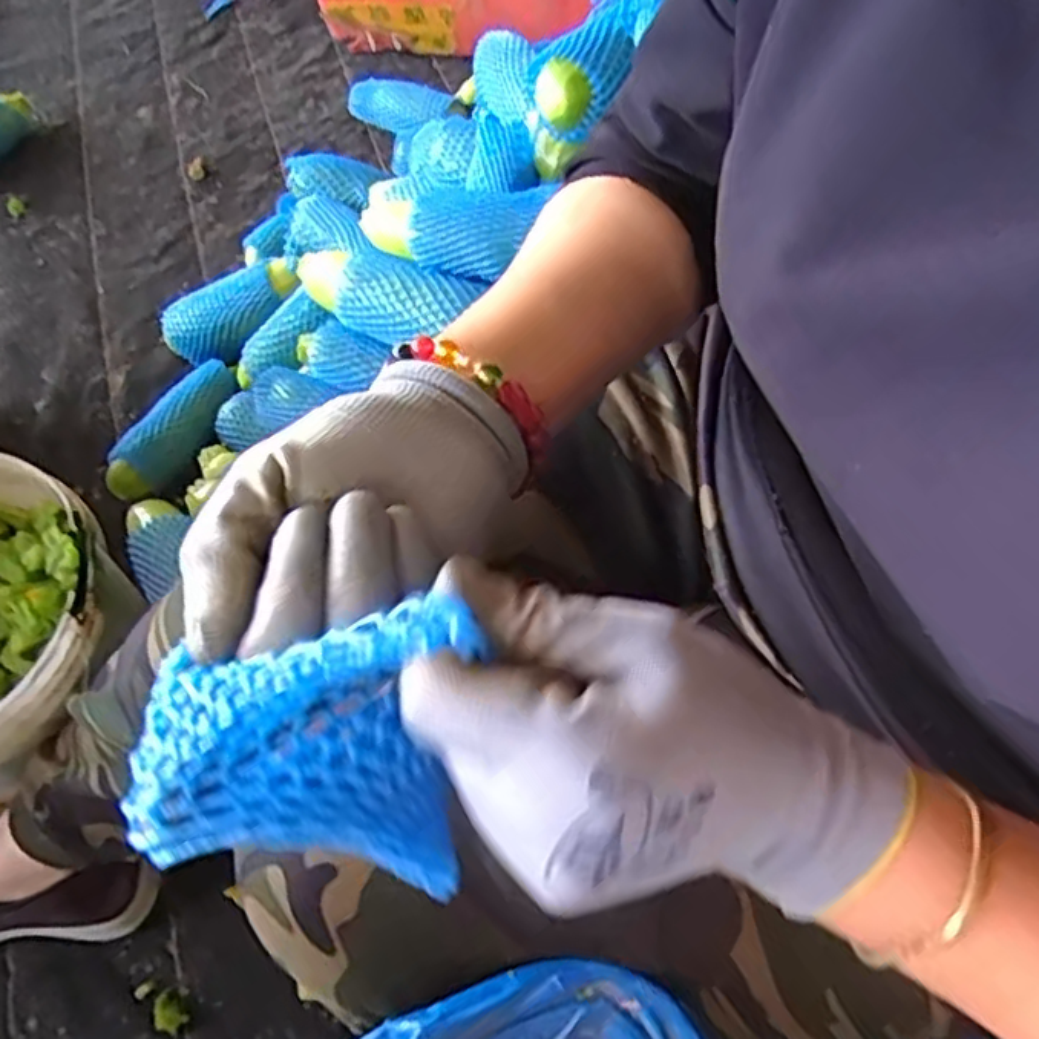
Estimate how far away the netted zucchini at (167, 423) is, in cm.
95.5
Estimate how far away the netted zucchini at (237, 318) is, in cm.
98.8
